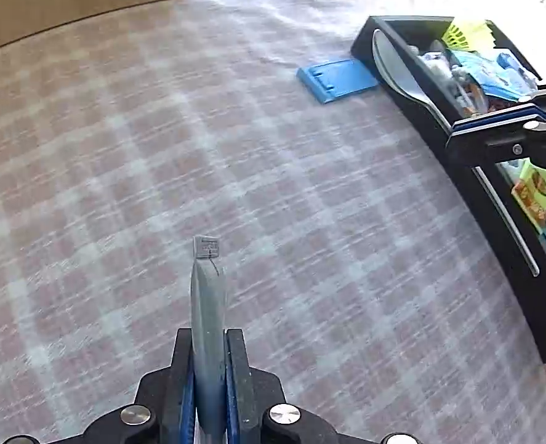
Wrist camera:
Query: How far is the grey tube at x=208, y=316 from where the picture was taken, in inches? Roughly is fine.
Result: 4 inches.
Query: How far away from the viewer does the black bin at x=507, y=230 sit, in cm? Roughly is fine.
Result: 26 centimeters.
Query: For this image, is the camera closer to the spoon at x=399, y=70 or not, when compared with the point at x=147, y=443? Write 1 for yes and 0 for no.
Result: 0
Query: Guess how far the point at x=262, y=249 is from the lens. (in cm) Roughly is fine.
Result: 22 centimeters.
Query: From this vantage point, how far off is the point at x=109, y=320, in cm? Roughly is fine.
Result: 18 centimeters.
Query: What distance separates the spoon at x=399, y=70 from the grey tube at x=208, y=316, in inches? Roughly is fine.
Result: 11 inches.
